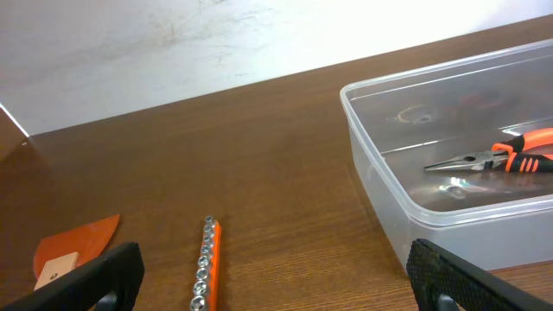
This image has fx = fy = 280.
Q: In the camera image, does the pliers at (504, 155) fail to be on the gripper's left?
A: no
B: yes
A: B
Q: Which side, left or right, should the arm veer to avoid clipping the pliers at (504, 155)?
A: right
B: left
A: B
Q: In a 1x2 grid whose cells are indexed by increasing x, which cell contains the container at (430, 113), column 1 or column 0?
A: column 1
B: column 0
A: A
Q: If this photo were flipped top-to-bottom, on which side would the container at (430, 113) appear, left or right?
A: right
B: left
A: A
